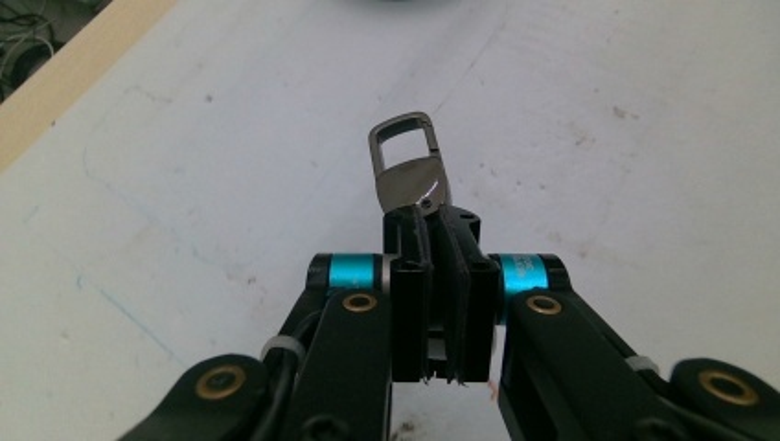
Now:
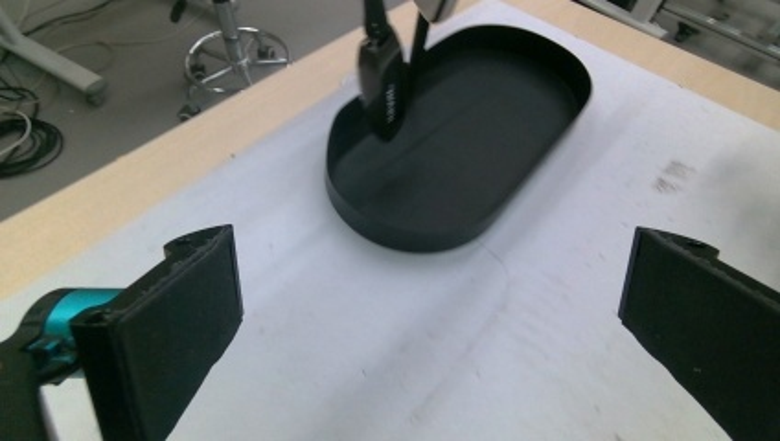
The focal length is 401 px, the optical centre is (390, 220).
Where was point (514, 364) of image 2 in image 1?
[516, 70]
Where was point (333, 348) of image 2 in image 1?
[350, 85]
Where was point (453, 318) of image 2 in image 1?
[455, 44]
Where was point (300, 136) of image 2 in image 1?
out of view
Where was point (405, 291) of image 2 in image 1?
[408, 31]
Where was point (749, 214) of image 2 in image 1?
out of view
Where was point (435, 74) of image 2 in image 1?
out of view
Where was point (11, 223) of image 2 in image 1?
[60, 55]
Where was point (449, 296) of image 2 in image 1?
[450, 27]
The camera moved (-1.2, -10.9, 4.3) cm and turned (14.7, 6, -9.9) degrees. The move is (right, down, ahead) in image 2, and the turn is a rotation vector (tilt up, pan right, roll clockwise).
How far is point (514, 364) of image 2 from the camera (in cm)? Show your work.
Match in image 1: (516, 70)
Lens distortion: small
Without the rotation = (516, 70) rotated by (-14.7, -6, 9.9) degrees = (479, 199)
Parallax in y = 199 − 364 = -165 px
Pixels from centre = 199 − 220 = -21 px
Depth = (focal length × move down − pixels from centre × move ahead) / parallax = (401 × (-10.9) − (-21) × 4.3) / (-165) = (-4370.9 − (-90.3)) / (-165) = -4280.6 / (-165) = 25.9 cm
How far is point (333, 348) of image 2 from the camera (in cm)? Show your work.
Match in image 1: (350, 85)
Lens distortion: small
Without the rotation = (350, 85) rotated by (-14.7, -6, 9.9) degrees = (325, 183)
Parallax in y = 183 − 348 = -165 px
Pixels from centre = 183 − 220 = -37 px
Depth = (focal length × move down − pixels from centre × move ahead) / parallax = (401 × (-10.9) − (-37) × 4.3) / (-165) = (-4370.9 − (-159.1)) / (-165) = -4211.8 / (-165) = 25.5 cm
